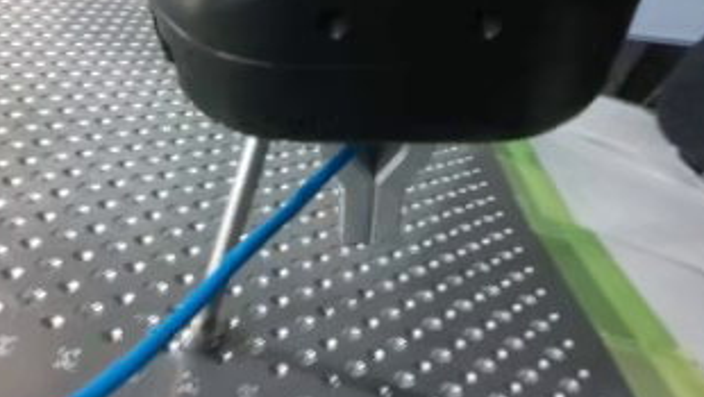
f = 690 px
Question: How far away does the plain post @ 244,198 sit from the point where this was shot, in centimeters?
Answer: about 22.1cm

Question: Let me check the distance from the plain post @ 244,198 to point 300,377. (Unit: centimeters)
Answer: about 7.3cm

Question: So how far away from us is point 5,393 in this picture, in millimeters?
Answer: about 201mm

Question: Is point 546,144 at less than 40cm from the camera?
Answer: no

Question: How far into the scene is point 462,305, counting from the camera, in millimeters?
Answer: about 334mm

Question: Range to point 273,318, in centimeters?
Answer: about 27.2cm

